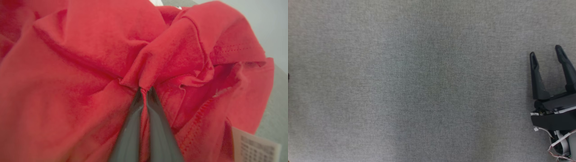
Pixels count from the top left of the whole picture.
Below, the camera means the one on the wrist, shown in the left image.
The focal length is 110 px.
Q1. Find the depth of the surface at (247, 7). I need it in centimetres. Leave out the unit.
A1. 23.6

